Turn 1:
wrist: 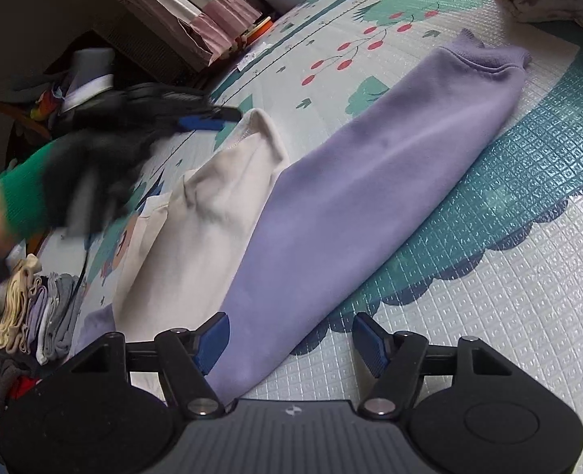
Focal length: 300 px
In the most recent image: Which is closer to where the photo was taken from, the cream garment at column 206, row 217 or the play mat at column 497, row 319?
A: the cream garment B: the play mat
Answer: B
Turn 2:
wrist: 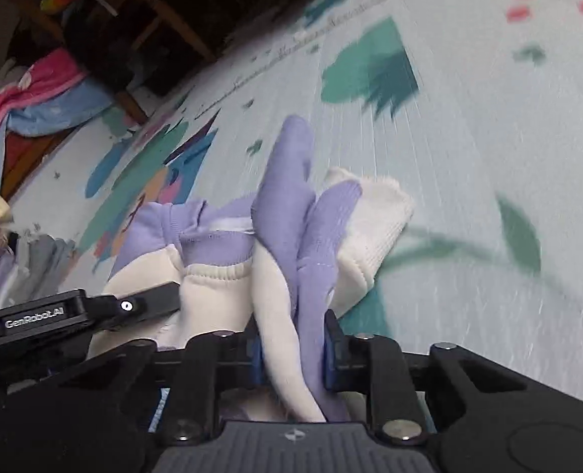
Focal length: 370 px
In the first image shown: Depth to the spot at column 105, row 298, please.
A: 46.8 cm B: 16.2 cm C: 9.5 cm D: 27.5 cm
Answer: A
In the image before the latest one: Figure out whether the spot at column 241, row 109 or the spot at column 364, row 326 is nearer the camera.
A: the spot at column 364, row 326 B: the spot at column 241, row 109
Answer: A
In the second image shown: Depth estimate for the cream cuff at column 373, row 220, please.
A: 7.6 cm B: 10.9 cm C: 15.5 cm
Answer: C
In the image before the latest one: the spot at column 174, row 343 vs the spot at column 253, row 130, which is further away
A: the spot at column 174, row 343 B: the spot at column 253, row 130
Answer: B
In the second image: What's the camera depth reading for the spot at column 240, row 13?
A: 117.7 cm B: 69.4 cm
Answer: A
